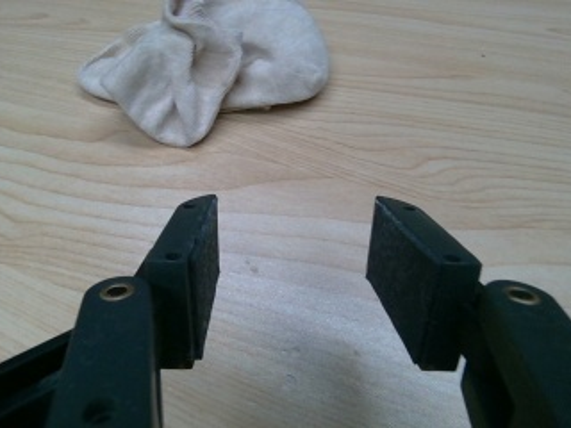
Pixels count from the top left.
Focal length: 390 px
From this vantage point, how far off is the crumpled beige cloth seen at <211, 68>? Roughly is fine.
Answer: About 8 inches.
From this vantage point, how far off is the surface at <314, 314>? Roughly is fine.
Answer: About 5 inches.
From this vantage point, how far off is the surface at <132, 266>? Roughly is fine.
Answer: About 6 inches.
